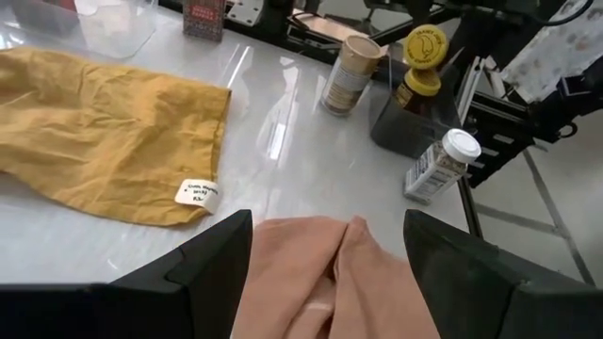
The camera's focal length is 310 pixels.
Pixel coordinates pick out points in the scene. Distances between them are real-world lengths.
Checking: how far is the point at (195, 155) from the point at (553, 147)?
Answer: 2873 mm
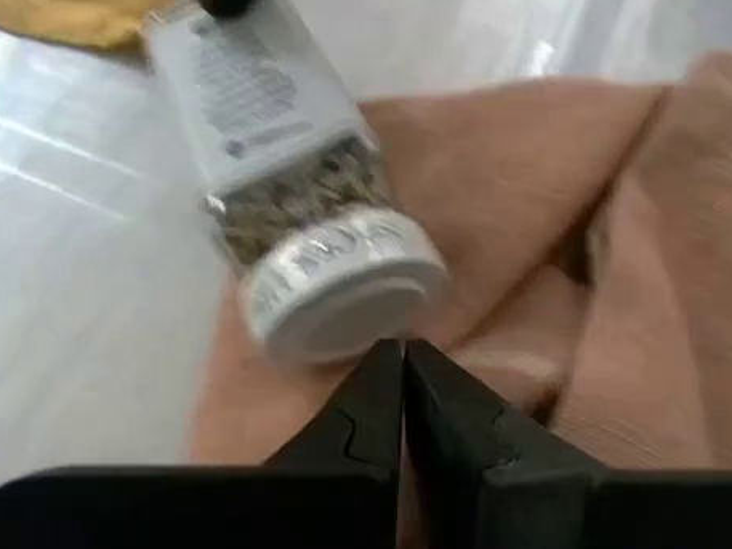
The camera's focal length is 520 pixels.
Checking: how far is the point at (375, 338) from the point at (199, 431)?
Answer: 52 mm
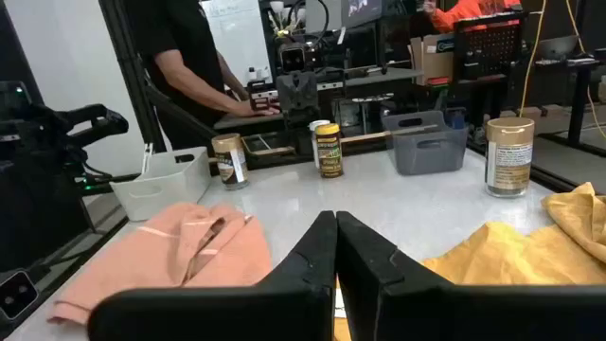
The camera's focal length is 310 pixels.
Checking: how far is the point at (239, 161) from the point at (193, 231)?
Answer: 253 mm
